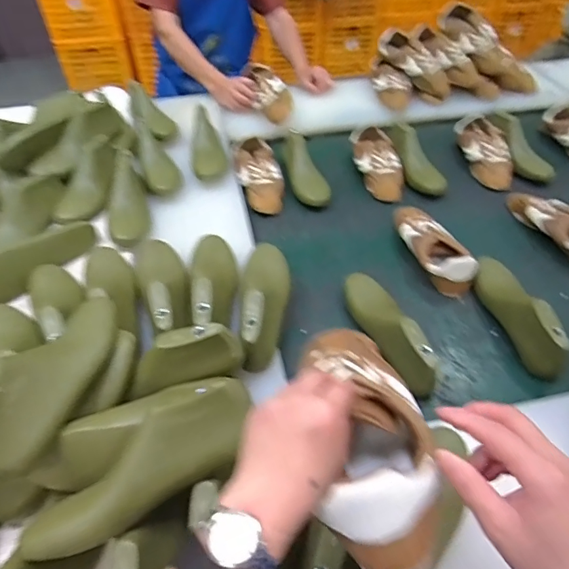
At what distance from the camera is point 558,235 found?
34.50 inches

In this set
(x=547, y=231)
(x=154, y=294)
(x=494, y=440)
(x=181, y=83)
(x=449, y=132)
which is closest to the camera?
(x=494, y=440)

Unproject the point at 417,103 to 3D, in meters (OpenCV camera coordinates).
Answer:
(0.388, -0.527, 1.284)

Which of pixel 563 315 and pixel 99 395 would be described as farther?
pixel 563 315

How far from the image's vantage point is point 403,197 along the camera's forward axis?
104.5cm

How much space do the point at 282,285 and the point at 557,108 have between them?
102.9cm

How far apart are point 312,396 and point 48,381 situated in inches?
12.72

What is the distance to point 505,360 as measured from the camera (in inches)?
28.60

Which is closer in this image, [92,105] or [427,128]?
[92,105]

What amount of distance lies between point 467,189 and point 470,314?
357mm

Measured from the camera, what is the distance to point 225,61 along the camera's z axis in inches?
57.14

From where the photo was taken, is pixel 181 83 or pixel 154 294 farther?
pixel 181 83

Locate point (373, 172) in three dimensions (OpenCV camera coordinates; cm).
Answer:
(21.0, -26.4, 103.5)

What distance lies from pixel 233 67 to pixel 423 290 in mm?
1055

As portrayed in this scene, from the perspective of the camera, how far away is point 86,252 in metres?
0.81

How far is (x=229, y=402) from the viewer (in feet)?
1.55

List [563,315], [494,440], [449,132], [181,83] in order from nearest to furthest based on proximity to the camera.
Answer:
[494,440], [563,315], [449,132], [181,83]

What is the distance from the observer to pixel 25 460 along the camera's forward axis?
437mm

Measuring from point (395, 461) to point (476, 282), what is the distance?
531mm

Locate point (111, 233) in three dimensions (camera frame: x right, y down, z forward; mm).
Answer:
(-328, -96, 835)

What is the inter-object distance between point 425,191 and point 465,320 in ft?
1.20

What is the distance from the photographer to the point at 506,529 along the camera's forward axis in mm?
266

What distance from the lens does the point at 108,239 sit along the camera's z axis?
0.83 meters
